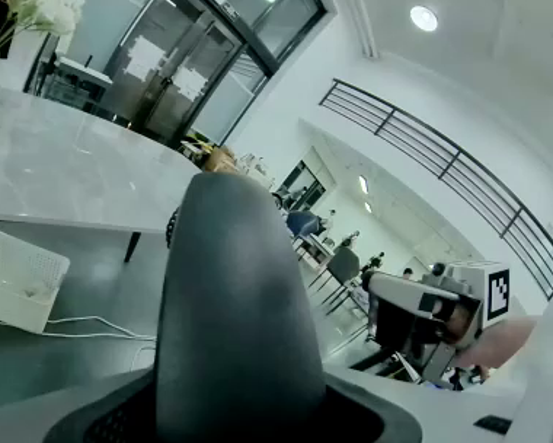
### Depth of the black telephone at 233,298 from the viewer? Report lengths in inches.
3.4 in

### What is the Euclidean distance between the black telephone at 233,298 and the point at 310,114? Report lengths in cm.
547.5 cm

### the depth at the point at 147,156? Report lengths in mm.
612 mm

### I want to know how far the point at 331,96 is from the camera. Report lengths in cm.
484.9 cm

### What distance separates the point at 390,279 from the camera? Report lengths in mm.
229 mm

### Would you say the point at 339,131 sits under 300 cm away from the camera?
no

